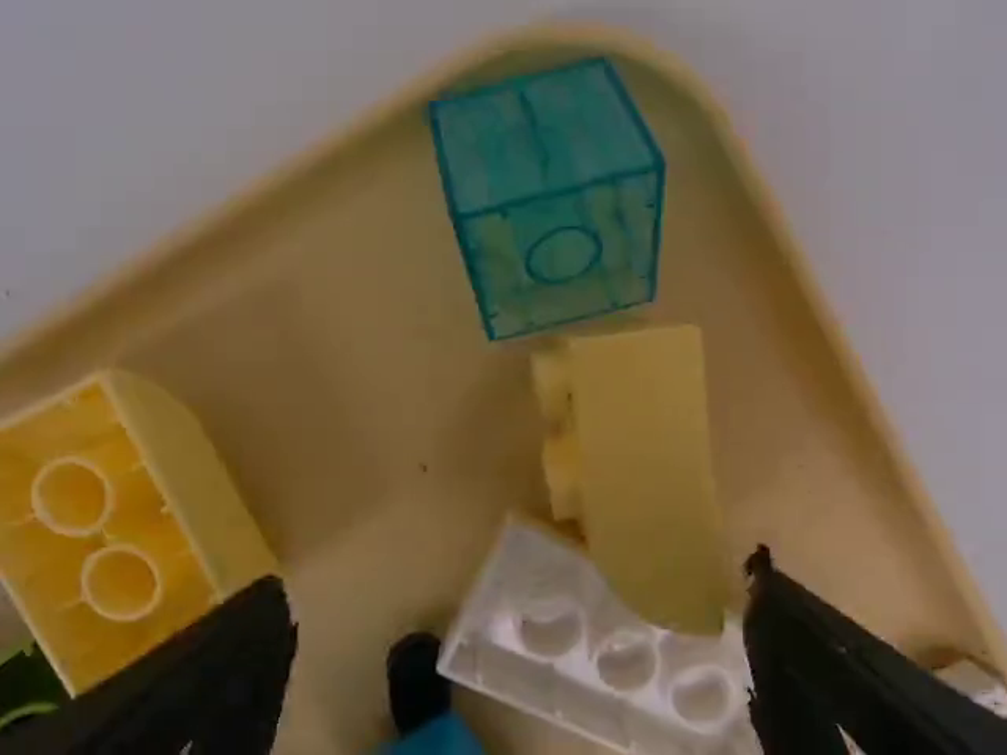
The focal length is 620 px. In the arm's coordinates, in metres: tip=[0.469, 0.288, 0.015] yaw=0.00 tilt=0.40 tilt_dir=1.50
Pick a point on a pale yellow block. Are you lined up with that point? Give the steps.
Pale yellow block: pixel (649, 456)
Going straight down, the gripper lands at: (517, 564)
Offset right in the picture ≈ 0.020 m
Offset up in the picture ≈ 0.023 m
Picture right, in the arm's axes = (cos(yaw), sin(yaw)) = (cos(0.00), sin(0.00)) = (1.000, 0.000)
Picture up, in the arm's axes = (-sin(yaw), cos(yaw)) = (0.000, 1.000)
Move = offset right × picture right + offset up × picture up = 0.020 × (1.000, 0.000) + 0.023 × (0.000, 1.000) = (0.020, 0.023) m
Target = tip + move = (0.469, 0.288) + (0.020, 0.023) = (0.489, 0.311) m
Length of the move = √(0.020² + 0.023²) = 0.030 m
Lined up (within 0.02 m)? 0.030 ≥ 0.02, so no
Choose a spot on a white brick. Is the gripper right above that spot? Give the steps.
White brick: pixel (551, 631)
Going straight down, the gripper lands at: (517, 564)
Offset right in the picture ≈ 0.006 m
Offset up in the picture ≈ -0.013 m
Picture right, in the arm's axes = (cos(yaw), sin(yaw)) = (cos(0.00), sin(0.00)) = (1.000, 0.000)
Picture up, in the arm's axes = (-sin(yaw), cos(yaw)) = (0.000, 1.000)
Move = offset right × picture right + offset up × picture up = 0.006 × (1.000, 0.000) + (-0.013) × (0.000, 1.000) = (0.006, -0.013) m
Target = tip + move = (0.469, 0.288) + (0.006, -0.013) = (0.475, 0.275) m
Length of the move = √(0.006² + (-0.013)²) = 0.014 m
Lined up (within 0.02 m)? 0.014 < 0.02, so yes
